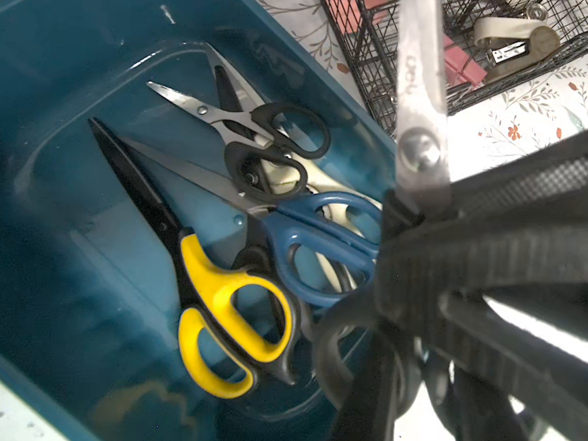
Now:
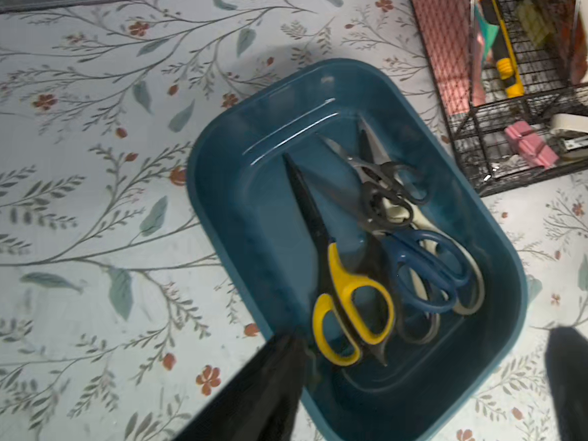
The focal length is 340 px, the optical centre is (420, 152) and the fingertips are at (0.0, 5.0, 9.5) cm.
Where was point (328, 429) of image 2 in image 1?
out of view
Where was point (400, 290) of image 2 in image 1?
[293, 283]
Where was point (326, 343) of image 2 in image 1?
[207, 371]
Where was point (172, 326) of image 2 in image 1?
out of view
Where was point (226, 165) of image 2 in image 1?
out of view
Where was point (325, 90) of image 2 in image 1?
[134, 9]
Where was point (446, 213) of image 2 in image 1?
[355, 164]
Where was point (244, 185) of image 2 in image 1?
[21, 177]
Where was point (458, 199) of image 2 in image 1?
[367, 144]
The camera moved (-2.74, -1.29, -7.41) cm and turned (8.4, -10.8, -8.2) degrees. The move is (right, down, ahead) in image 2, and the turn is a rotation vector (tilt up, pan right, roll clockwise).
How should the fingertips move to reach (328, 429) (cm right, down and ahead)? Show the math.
Same point in image 1: out of view, so can't triangulate
Depth ≈ 20.0 cm
Right of the camera ≈ -5.5 cm
Down from the camera ≈ 15.3 cm
Offset = (right, down, depth) - fingertips = (-5.5, 15.3, 20.0) - (0.0, 5.0, 9.5) = (-5.5, 10.3, 10.5) cm
Between the fingers? no
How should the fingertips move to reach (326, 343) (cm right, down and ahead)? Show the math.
Same point in image 1: (207, 371)
Lens distortion: small
Corrected for the turn = (207, 371) rotated by (-8.4, 10.8, 8.2) degrees = (241, 391)
Disparity in x = 241 - 326 = -85 px
Pixels from centre = 241 - 420 = -179 px
Depth = (focal length × move right - pixels from centre × move ahead) / disparity = (340 × (-2.74) - (-179) × (-7.41)) / (-85) = (-931.6 - 1326.39) / (-85) = -2257.99 / (-85) = 26.6 cm
Right of the camera ≈ -7.4 cm
Down from the camera ≈ 14.1 cm
Offset = (right, down, depth) - fingertips = (-7.4, 14.1, 26.6) - (0.0, 5.0, 9.5) = (-7.4, 9.1, 17.1) cm
Between the fingers? no
